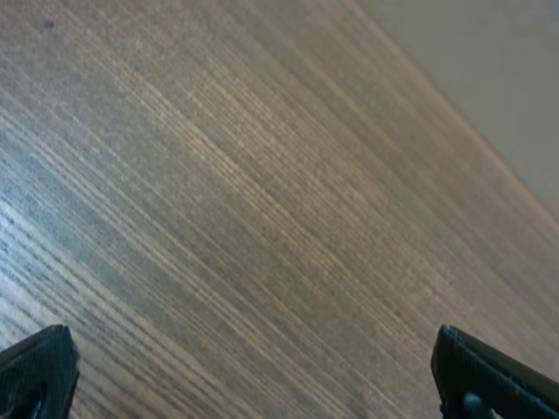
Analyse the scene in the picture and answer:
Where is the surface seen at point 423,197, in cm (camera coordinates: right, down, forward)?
(8.0, -0.7, 21.7)

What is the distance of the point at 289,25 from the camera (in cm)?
22.2

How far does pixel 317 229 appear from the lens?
166mm

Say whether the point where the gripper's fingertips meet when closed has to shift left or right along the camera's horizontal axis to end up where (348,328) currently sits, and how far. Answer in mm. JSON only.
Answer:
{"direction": "right", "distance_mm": 35}

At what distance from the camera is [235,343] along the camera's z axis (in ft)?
0.42

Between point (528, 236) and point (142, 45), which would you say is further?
point (528, 236)

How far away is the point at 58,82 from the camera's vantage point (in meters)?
0.13

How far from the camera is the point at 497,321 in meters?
0.20

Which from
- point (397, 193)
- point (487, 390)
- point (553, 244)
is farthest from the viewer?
point (553, 244)

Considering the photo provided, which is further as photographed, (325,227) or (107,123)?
(325,227)

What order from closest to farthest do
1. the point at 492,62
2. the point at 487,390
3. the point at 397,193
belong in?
the point at 487,390 < the point at 397,193 < the point at 492,62

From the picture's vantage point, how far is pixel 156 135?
145mm

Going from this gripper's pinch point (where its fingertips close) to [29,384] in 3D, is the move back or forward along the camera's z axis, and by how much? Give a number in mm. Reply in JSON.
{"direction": "back", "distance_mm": 20}

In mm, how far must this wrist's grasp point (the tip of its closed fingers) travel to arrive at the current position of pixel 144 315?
40

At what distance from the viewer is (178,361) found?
0.376ft

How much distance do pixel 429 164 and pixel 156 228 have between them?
173 mm

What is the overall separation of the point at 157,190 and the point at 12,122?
5.2 cm

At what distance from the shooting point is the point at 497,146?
279 mm

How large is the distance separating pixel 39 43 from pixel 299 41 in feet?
0.45

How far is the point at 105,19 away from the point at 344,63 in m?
0.14

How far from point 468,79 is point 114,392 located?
274 millimetres

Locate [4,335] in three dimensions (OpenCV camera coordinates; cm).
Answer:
(-7.3, 3.4, 9.5)

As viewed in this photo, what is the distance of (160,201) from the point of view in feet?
0.44

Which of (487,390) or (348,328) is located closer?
(487,390)

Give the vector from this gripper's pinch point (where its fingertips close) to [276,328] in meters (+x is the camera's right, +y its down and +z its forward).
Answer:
(0.006, 0.009, 0.042)

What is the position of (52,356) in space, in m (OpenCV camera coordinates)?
(-0.053, 0.034, 0.084)

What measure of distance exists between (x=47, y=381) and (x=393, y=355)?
0.420ft
